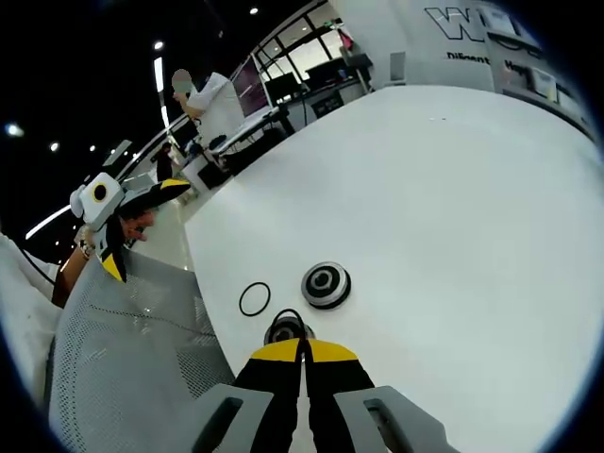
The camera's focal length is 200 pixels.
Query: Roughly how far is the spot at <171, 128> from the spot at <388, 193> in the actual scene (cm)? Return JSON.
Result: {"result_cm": 582.8}
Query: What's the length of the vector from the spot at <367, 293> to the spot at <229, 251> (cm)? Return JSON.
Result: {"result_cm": 22.1}
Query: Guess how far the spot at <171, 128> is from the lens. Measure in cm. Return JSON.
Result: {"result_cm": 377.0}
